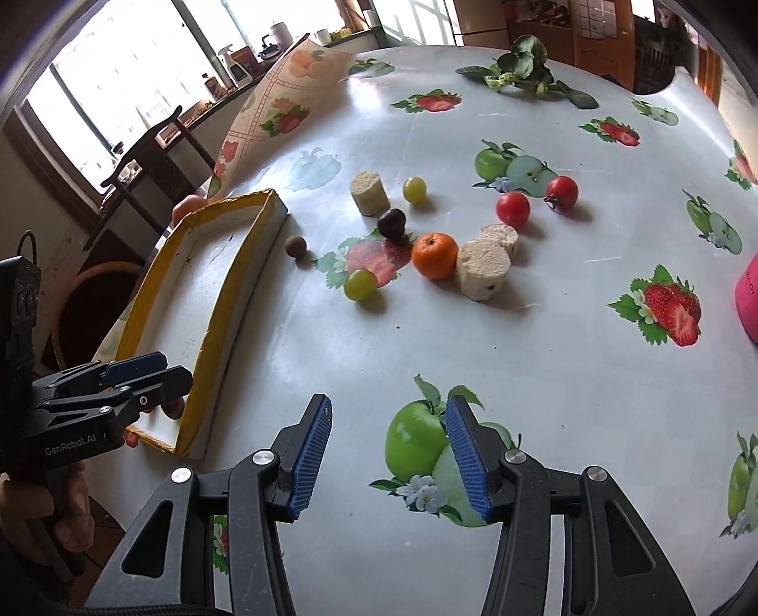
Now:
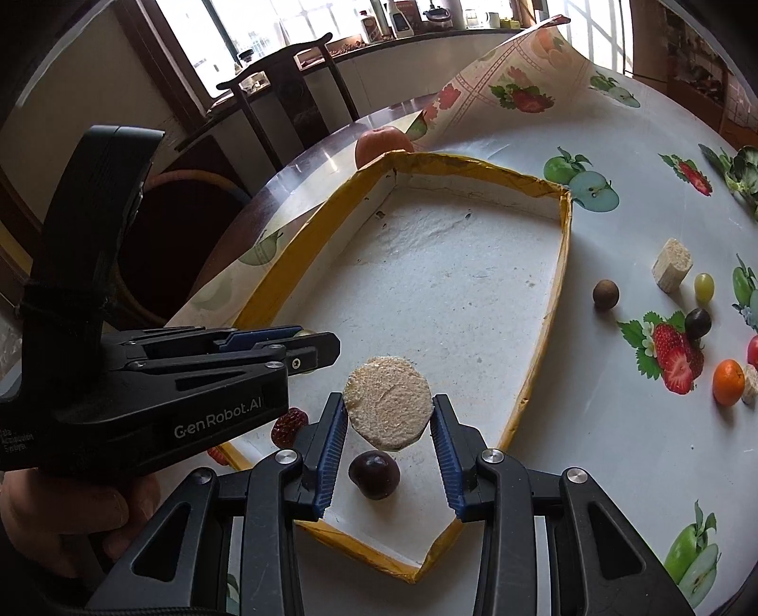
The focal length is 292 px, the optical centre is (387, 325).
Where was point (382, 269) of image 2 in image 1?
[186, 295]
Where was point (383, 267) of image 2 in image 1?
[187, 293]
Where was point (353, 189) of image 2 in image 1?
[166, 252]
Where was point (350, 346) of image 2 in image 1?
[171, 346]
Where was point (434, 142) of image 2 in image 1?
[226, 191]
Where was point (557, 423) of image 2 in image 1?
[261, 346]
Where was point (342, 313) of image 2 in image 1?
[169, 329]
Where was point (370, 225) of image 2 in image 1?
[183, 270]
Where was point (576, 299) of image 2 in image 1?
[283, 261]
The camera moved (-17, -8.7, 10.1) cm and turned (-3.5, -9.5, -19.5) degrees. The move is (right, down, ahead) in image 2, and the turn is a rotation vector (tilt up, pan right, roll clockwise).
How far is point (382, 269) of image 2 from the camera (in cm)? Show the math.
Same point in image 1: (186, 295)
Lens distortion: too large to triangulate
Depth ≈ 23.9 cm
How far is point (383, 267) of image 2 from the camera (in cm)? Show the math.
Same point in image 1: (187, 293)
Lens distortion: too large to triangulate
Depth ≈ 23.9 cm
